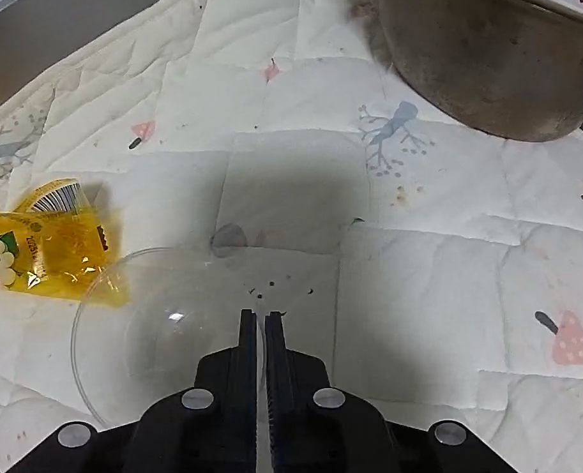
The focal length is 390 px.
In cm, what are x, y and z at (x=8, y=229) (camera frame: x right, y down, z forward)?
(-12.2, -0.2, 13.8)

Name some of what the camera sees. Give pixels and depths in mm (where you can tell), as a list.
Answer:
- worn metal pot (498, 45): 159 mm
- clear plastic bowl (159, 339)

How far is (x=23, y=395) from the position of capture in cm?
14.8

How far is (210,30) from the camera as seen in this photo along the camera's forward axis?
0.249 metres

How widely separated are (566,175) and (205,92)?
0.771 feet

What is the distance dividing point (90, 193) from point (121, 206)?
2.7 centimetres

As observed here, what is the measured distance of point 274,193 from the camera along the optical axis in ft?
0.649

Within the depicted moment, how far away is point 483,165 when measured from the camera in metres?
0.195

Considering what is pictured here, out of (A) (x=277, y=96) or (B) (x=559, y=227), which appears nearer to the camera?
(B) (x=559, y=227)

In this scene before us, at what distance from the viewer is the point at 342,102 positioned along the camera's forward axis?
0.230 m

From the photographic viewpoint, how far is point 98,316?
170 millimetres

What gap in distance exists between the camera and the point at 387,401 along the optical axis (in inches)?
5.53

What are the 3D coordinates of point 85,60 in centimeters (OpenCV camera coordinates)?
(-13.1, -11.4, 21.0)

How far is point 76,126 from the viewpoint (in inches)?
8.85

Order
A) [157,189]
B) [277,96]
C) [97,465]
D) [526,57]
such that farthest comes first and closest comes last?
[277,96] > [157,189] > [526,57] > [97,465]

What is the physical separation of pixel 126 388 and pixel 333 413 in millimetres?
114

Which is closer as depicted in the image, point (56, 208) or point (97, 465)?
point (97, 465)

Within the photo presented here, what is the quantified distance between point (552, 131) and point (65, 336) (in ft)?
0.949
